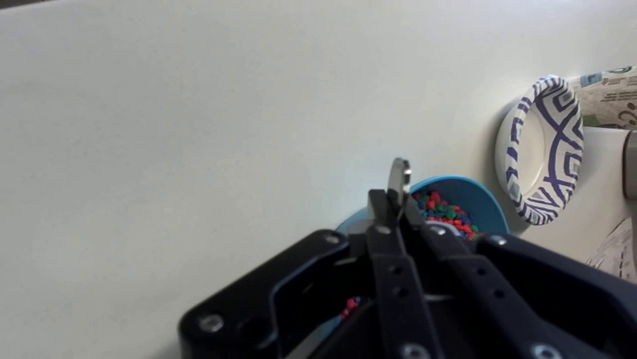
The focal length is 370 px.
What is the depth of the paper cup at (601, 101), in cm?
42.5
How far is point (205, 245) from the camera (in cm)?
21.5
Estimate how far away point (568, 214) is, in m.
0.493
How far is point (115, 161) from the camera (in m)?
0.184
